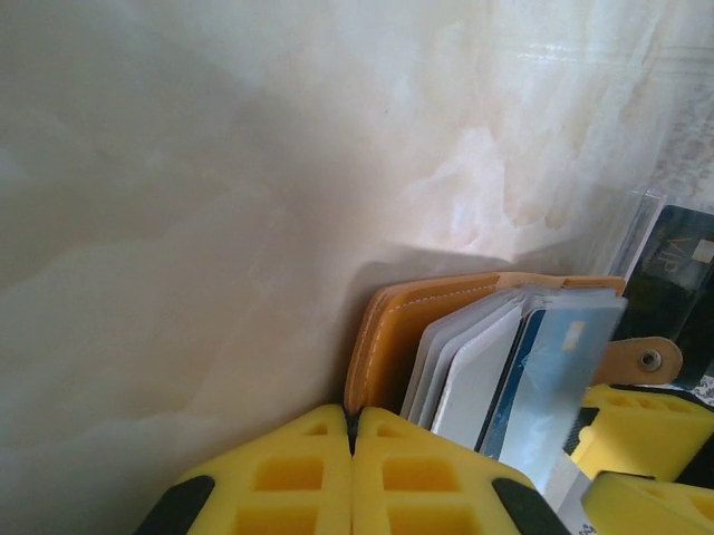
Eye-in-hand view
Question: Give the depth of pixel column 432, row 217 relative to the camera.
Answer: 9.3 centimeters

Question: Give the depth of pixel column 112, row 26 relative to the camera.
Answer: 4.1 centimeters

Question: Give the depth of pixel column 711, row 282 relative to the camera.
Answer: 22.3 centimeters

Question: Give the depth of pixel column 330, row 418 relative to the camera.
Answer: 8.4 centimeters

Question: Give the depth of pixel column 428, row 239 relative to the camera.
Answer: 9.6 centimeters

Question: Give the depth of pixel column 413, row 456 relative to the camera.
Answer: 7.0 centimeters

